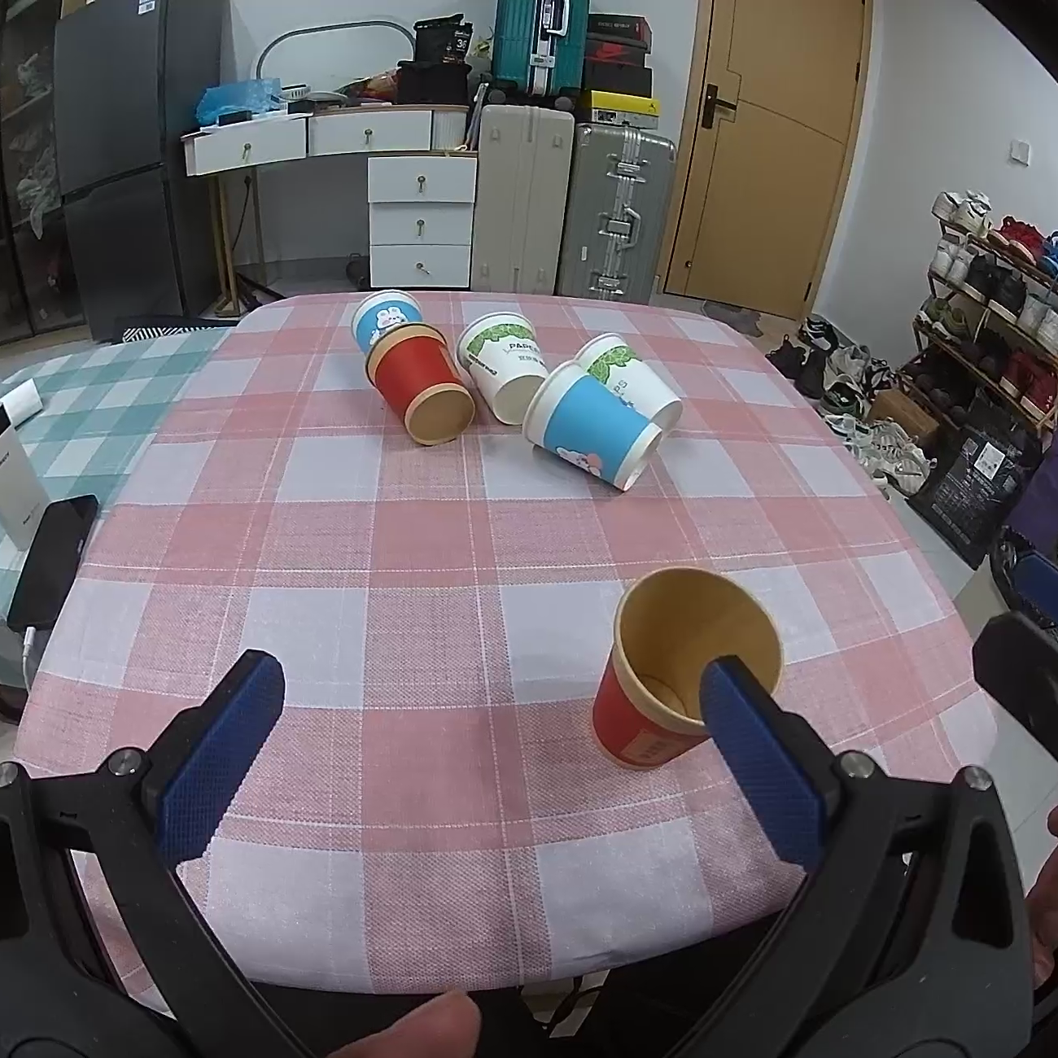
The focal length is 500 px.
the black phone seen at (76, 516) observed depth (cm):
39.4
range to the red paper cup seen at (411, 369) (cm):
36.3
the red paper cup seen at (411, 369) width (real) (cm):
5.6
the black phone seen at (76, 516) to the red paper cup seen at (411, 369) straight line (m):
0.394
